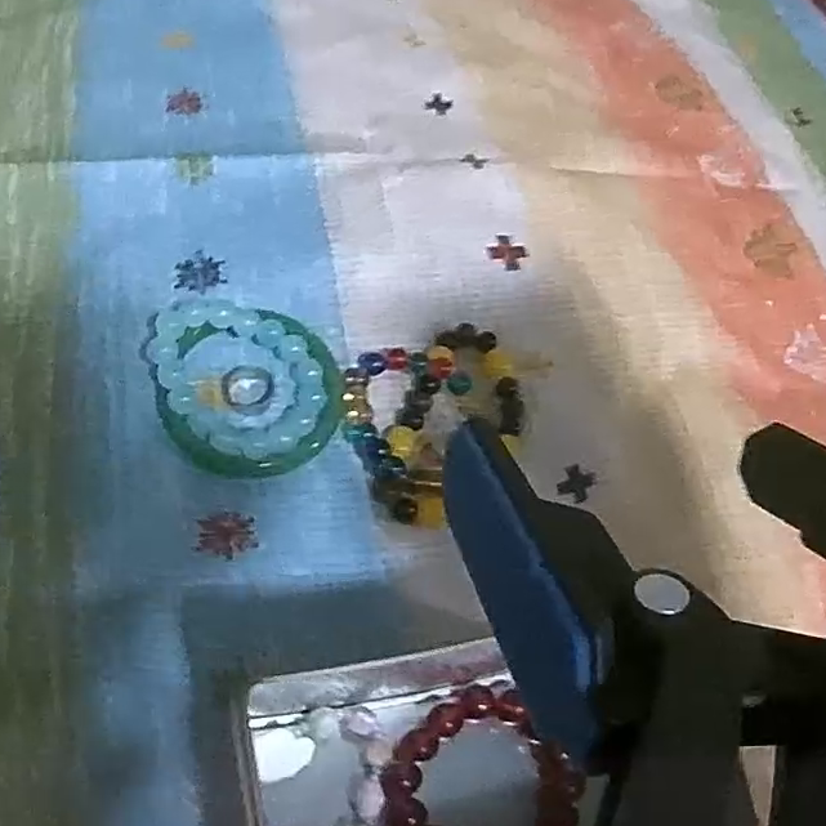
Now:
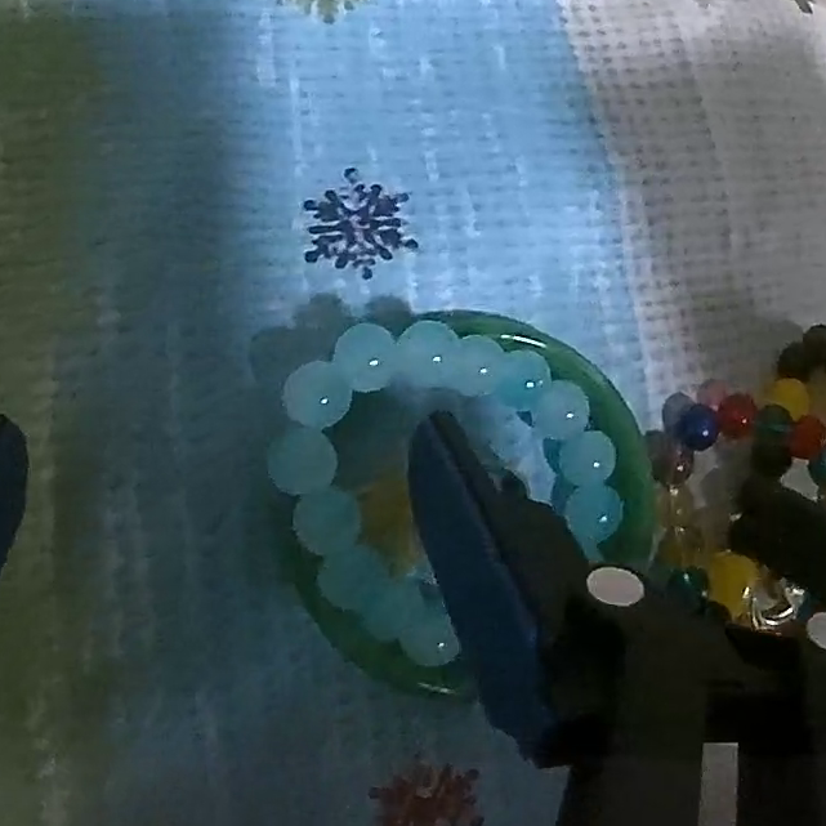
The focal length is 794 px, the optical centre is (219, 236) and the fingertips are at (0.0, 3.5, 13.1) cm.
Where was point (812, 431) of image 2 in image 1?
[446, 366]
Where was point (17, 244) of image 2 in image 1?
[42, 275]
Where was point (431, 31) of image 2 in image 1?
[244, 190]
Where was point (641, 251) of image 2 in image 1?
[346, 287]
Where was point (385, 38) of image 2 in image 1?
[221, 193]
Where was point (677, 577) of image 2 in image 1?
[359, 436]
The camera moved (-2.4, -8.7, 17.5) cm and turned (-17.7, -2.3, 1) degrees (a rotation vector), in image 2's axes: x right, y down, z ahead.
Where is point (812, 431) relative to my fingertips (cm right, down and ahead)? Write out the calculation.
Match in image 1: (446, 366)
Lens distortion: too large to triangulate
Estimated depth ≈ 13.0 cm
Right of the camera ≈ 12.6 cm
Down from the camera ≈ 4.1 cm
Offset = (right, down, depth) - fingertips = (12.6, 4.1, 13.0) - (0.0, 3.5, 13.1) = (12.6, 0.6, -0.1) cm
Between the fingers? no
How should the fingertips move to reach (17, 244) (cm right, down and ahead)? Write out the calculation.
Match in image 1: (42, 275)
Lens distortion: small
Corrected for the turn = (42, 275) rotated by (17.7, 2.3, -1) degrees = (69, 29)
Shift in y = 29 - 244 = -215 px
Pixels from centre = 29 - 236 = -207 px
Depth = (focal length · move down - pixels from centre · move ahead) / shift = (794 · (-8.7) - (-207) · 17.5) / (-215) = (-6907.8 - (-3622.5)) / (-215) = -3285.3 / (-215) = 15.3 cm
Right of the camera = (x - centre x) · depth / focal length = (17 - 219) · 15.3 / 794 = -3.9 cm
Down from the camera = (y - centre y) · depth / focal length = (244 - 236) · 15.3 / 794 = 0.2 cm
Offset = (right, down, depth) - fingertips = (-3.9, 0.2, 15.3) - (0.0, 3.5, 13.1) = (-3.9, -3.3, 2.2) cm
Between the fingers? no
